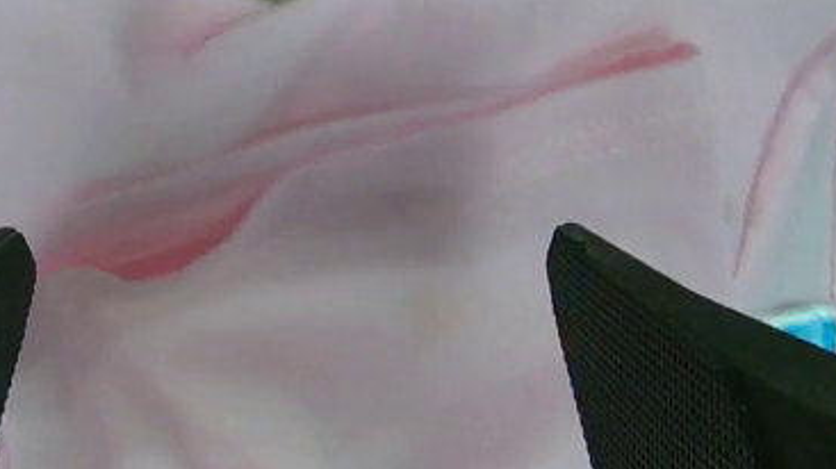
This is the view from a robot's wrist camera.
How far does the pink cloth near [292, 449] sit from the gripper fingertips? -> 3.0in from the fingertips.
